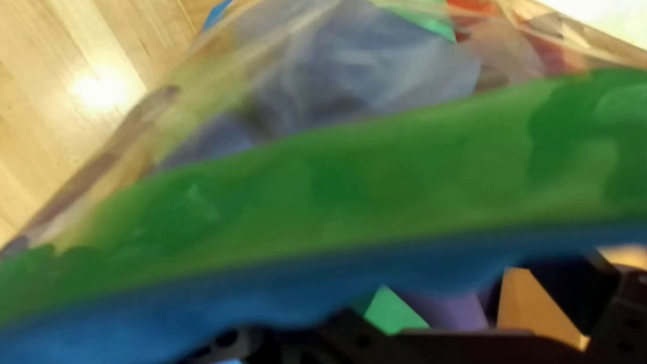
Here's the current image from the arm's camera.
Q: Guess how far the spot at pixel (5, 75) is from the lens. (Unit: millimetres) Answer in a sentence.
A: Relative to the camera, the spot at pixel (5, 75) sits at a depth of 307mm.
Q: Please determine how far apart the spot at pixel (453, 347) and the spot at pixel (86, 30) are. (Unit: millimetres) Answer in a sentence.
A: The real-world distance between the spot at pixel (453, 347) and the spot at pixel (86, 30) is approximately 310mm.
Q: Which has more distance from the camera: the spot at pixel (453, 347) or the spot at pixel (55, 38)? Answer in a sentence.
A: Depth comparison of the spot at pixel (55, 38) and the spot at pixel (453, 347): the farther is the spot at pixel (55, 38).
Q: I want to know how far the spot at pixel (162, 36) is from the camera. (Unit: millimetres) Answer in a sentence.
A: The spot at pixel (162, 36) has a depth from the camera of 298mm.
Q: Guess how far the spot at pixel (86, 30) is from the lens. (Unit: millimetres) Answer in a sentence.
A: Looking through the camera, the spot at pixel (86, 30) is about 295mm away.
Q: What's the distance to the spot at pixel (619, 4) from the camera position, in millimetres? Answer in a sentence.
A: In camera coordinates, the spot at pixel (619, 4) has a depth of 294mm.
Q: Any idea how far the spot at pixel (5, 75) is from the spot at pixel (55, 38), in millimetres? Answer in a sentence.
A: Between the spot at pixel (5, 75) and the spot at pixel (55, 38), the distance is 48mm.
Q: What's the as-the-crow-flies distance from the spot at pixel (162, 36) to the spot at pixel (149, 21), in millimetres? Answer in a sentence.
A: A string stretched from the spot at pixel (162, 36) to the spot at pixel (149, 21) would measure 12mm.
